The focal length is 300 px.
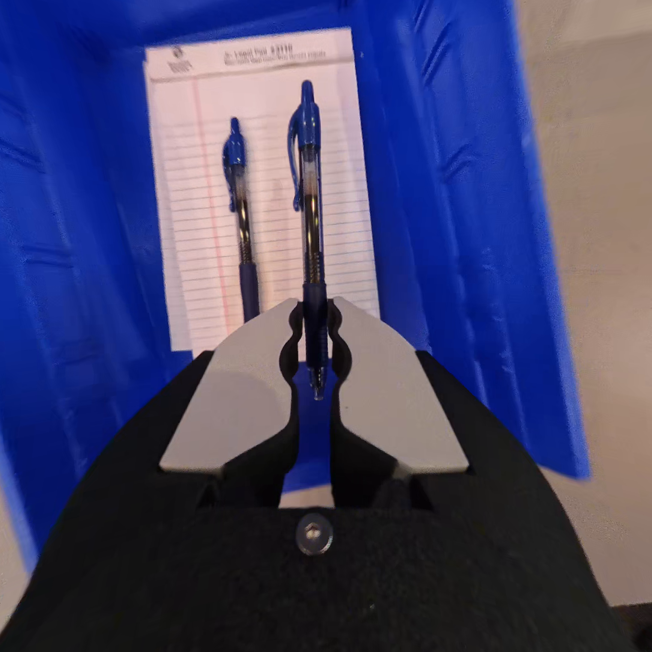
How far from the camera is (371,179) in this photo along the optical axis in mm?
201

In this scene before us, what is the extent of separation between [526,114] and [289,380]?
0.121 m

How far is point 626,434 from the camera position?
0.732ft

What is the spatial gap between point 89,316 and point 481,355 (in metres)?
0.202

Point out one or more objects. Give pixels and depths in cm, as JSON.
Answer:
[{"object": "blue pen", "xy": [310, 197], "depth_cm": 13.4}, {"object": "white lined notepad", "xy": [270, 92], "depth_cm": 18.9}, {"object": "blue bin", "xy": [56, 197], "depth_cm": 14.7}]

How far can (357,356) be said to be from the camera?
3.66 inches

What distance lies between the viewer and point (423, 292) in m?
0.202

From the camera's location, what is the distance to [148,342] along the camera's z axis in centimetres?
19.5

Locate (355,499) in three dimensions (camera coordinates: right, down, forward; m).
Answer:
(0.019, 0.112, 0.197)

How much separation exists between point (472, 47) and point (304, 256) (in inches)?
4.00

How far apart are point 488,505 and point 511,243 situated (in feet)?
0.330

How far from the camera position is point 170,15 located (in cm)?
17.2

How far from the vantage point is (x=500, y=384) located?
0.145 metres

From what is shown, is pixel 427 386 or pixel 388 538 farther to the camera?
pixel 427 386

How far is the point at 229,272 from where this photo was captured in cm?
19.7

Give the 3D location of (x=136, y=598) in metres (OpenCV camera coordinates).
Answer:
(-0.027, 0.038, 0.042)

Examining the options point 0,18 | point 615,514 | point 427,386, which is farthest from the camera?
point 615,514

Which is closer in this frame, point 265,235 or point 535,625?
point 535,625
